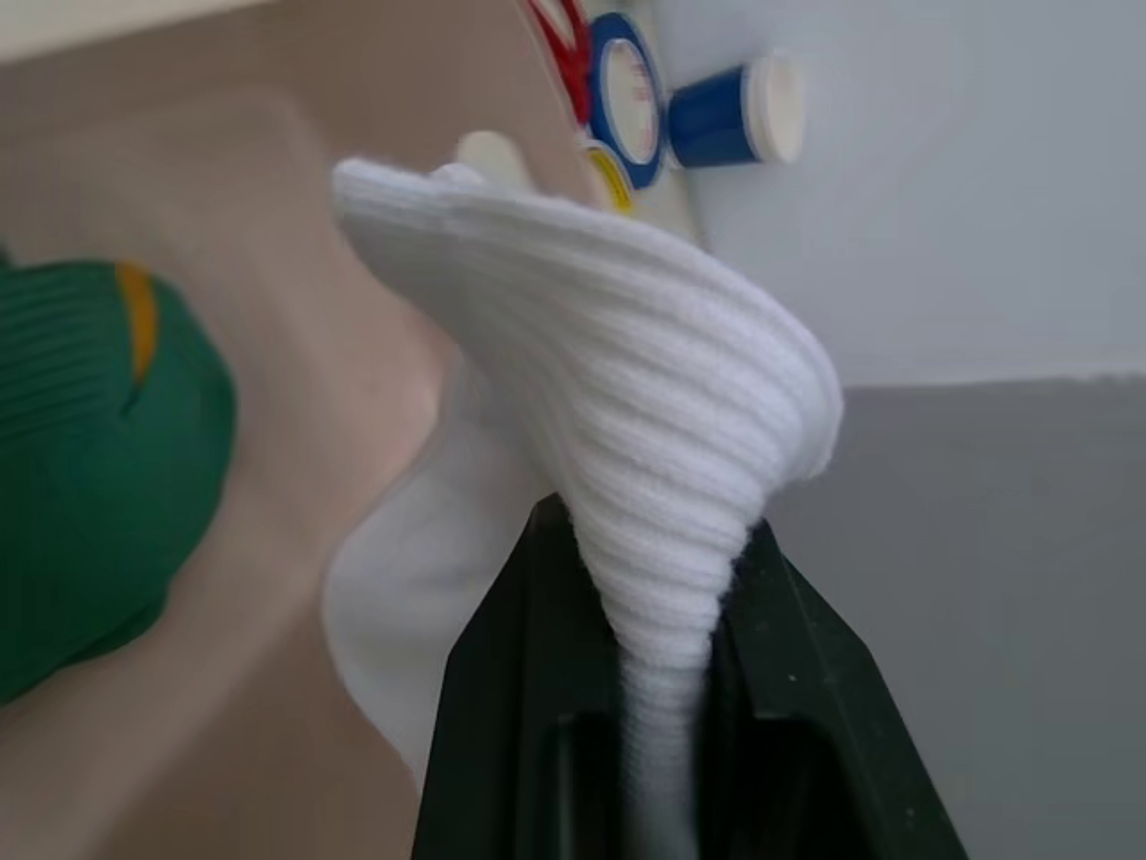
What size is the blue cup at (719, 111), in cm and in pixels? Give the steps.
Actual size ≈ 10.2 cm
Endpoints: (668, 115), (802, 107)
Apparent size = sqrt((802 - 668)^2 + (115 - 107)^2) = 134 px
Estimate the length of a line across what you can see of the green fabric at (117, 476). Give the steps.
Actual size ≈ 9.8 cm
Endpoints: (117, 282), (117, 645)
Apparent size = 645 - 282 = 363 px
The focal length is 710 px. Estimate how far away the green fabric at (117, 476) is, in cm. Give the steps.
Distance = focal length * actual size / apparent size = 710 * 9.8 / 363 = 19.2 cm
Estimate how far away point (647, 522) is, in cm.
6.1
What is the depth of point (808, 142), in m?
0.54
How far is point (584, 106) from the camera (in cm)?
41.3
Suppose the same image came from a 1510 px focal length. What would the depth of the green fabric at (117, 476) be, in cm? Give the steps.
Distance = focal length * actual size / apparent size = 1510 * 9.8 / 363 = 40.8 cm
